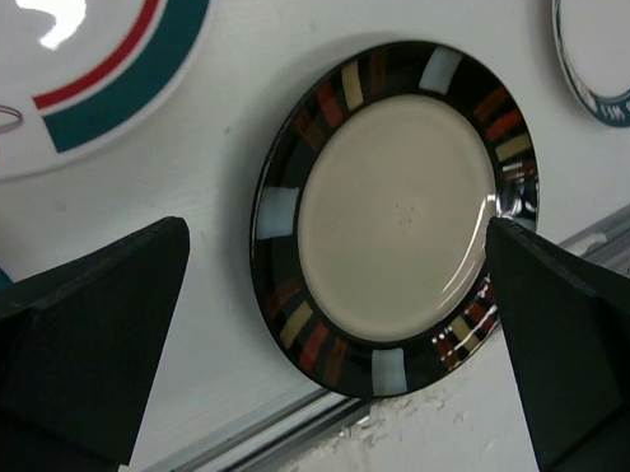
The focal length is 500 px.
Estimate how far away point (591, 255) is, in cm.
45.3
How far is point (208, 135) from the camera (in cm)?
25.3
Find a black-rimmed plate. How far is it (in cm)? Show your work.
Position in the image: (392, 166)
Endpoints: (323, 385), (457, 51)
Size in pixels = √((457 - 323)² + (385 - 51)²) = 360 px
True size ≈ 21.3 cm
Depth = focal length · true size / size in pixels = 500 · 21.3 / 360 = 29.6 cm
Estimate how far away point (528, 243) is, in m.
0.117
